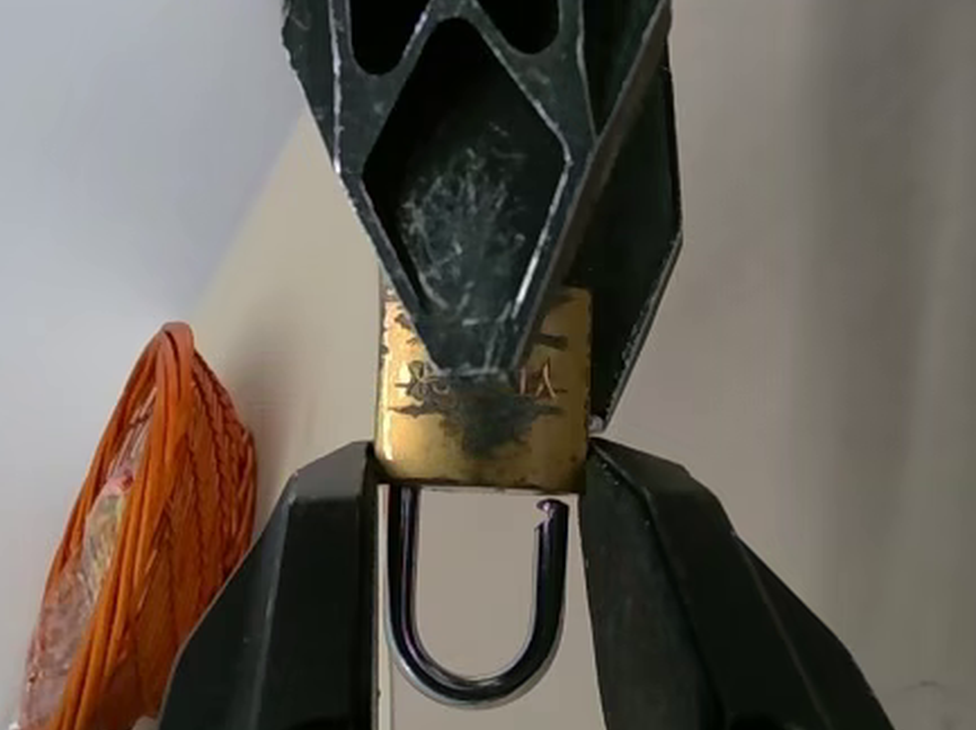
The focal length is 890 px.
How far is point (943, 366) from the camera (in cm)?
16.3
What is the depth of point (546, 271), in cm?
6.8
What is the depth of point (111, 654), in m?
0.43
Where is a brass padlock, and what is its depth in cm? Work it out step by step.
Position in the image: (512, 433)
Opposite edges: (379, 390), (589, 390)
Apparent span = 589 - 379 = 210 px
Real span ≈ 2.3 cm
Distance = focal length * real span / apparent span = 890 * 2.3 / 210 = 9.7 cm
